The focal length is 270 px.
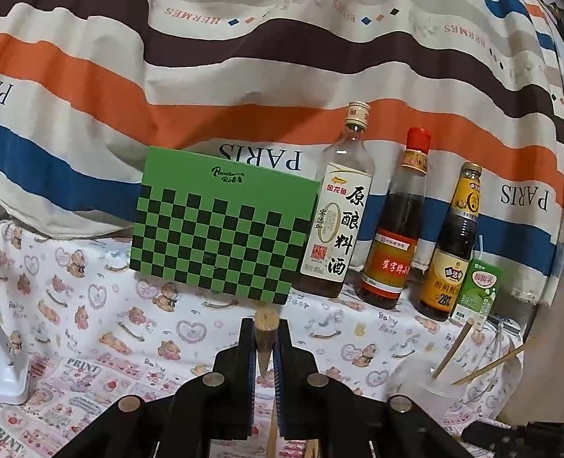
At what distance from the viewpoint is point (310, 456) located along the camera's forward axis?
21.3 centimetres

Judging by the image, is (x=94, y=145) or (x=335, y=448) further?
(x=94, y=145)

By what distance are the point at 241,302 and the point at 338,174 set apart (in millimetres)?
187

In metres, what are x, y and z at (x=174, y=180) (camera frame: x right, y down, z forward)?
(-0.103, -0.049, 0.245)

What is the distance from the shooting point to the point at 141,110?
0.951 ft

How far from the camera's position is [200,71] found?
29.0 centimetres

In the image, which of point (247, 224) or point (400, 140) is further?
point (400, 140)

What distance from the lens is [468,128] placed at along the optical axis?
33.7 centimetres

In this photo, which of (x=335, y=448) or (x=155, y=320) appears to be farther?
(x=155, y=320)

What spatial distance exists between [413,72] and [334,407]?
1.479ft

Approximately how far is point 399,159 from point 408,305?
22.3cm

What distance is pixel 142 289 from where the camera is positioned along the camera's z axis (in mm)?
278

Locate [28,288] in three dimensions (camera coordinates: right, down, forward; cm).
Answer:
(-37.2, 7.6, 26.1)

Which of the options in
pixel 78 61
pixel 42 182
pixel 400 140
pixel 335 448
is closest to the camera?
pixel 335 448

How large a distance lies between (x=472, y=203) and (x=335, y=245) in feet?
0.74

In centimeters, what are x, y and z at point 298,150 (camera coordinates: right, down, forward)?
(2.6, -11.9, 40.1)

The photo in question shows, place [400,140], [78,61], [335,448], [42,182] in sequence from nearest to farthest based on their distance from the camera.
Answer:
[335,448] → [78,61] → [42,182] → [400,140]

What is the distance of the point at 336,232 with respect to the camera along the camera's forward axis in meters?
0.32

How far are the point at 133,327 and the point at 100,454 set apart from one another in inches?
11.49

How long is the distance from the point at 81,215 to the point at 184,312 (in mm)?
201

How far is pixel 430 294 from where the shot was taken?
1.168 ft

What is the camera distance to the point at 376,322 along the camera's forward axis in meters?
0.32

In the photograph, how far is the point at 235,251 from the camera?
0.26 m
